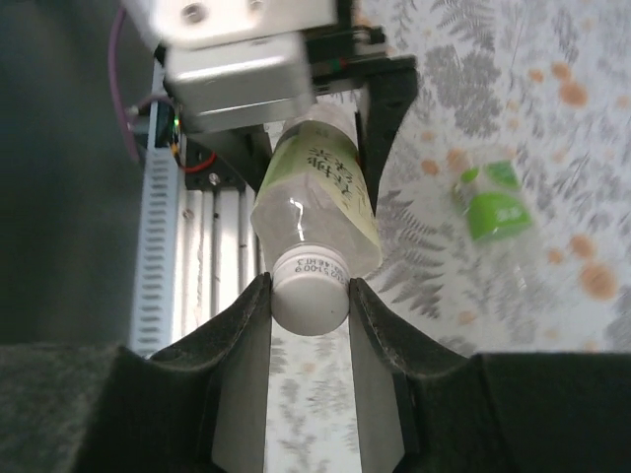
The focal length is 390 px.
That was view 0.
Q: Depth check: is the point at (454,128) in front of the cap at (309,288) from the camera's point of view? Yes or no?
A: no
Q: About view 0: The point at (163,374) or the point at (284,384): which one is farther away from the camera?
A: the point at (284,384)
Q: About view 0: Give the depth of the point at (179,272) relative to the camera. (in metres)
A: 0.422 m
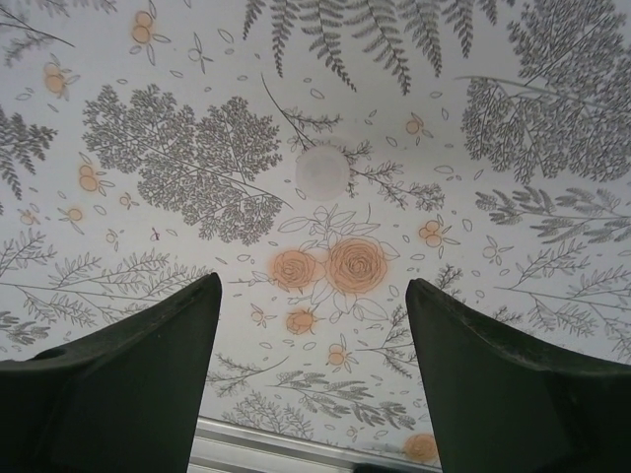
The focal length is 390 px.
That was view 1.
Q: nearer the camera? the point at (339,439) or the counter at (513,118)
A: the counter at (513,118)
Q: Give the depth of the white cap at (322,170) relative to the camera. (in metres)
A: 0.236 m
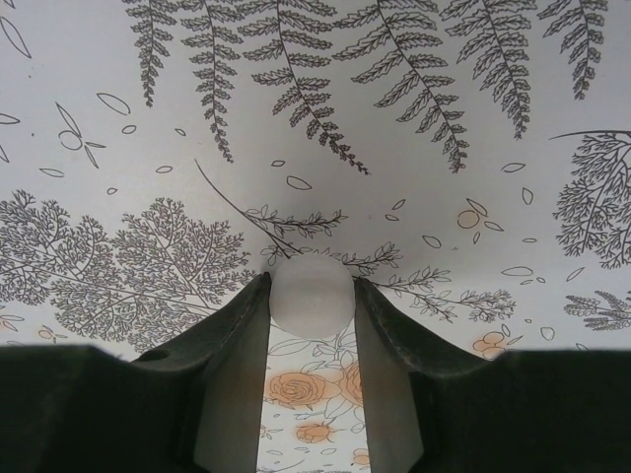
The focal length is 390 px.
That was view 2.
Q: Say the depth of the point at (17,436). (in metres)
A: 0.030 m
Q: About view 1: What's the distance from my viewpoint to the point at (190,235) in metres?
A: 0.252 m
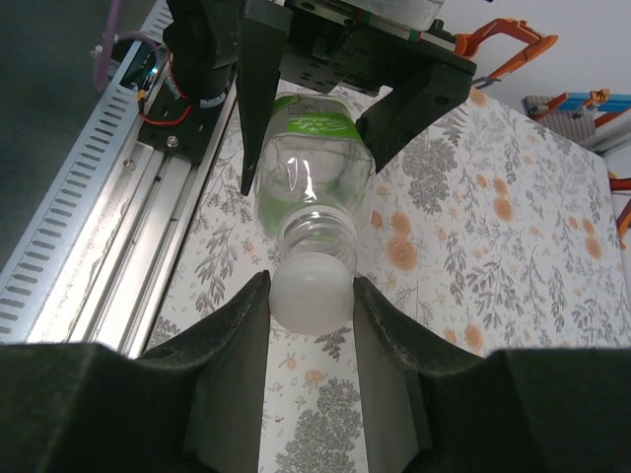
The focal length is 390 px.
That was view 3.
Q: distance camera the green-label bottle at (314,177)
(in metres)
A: 0.182 m
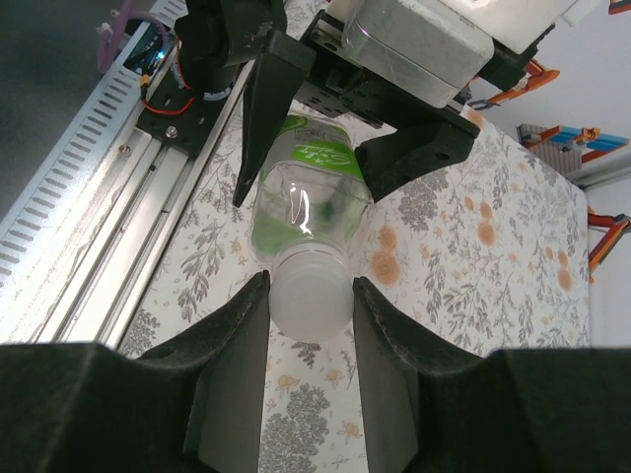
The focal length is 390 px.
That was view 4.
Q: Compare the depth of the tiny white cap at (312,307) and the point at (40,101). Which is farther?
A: the point at (40,101)
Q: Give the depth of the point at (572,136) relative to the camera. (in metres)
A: 0.777 m
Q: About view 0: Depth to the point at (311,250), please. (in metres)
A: 0.147 m
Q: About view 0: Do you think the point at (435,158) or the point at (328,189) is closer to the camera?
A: the point at (328,189)
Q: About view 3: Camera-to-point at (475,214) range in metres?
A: 0.579 m
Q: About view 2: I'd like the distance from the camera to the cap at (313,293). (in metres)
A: 0.137 m
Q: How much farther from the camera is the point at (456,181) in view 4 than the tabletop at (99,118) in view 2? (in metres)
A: 0.509 m
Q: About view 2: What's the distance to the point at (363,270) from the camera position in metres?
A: 0.145 m
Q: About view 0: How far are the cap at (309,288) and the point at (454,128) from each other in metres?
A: 0.434 m
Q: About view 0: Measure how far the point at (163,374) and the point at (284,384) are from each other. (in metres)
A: 0.034 m
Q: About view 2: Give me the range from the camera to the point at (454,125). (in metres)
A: 0.114 m
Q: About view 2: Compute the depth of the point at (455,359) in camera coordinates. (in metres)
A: 0.072 m
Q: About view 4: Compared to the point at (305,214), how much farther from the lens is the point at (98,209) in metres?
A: 0.190 m
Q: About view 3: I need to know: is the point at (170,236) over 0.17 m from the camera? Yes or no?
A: yes
